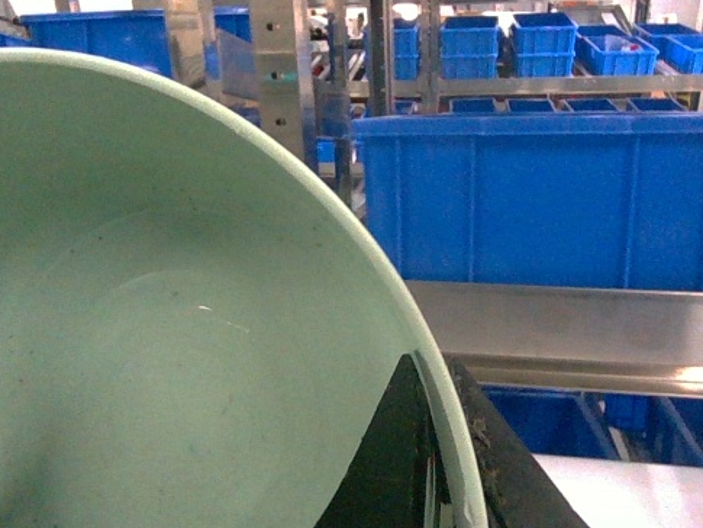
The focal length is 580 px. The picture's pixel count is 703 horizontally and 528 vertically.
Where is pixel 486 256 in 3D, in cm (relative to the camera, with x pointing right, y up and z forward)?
(12.4, 0.7, 52.7)

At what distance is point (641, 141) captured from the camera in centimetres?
46.4

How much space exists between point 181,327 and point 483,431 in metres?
0.064

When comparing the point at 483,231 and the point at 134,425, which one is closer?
the point at 134,425

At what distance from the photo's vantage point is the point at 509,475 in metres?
0.070

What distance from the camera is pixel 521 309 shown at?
1.680 ft

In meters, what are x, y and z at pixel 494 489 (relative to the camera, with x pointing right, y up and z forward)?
(0.017, -0.027, 0.069)

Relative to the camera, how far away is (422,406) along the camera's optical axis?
8.1cm

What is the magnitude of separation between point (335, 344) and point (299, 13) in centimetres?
56.5

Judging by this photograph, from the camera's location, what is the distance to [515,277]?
52.7cm

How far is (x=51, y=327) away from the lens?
0.119 meters

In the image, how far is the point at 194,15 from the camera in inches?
24.04

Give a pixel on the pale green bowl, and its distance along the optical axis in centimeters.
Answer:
(122, 347), 11.8 centimeters

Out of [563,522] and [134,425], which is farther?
[134,425]

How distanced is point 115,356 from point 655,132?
1.534 ft

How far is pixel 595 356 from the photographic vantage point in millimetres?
510

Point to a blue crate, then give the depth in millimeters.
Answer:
[555,193], 493 millimeters

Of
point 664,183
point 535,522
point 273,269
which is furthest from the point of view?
point 664,183
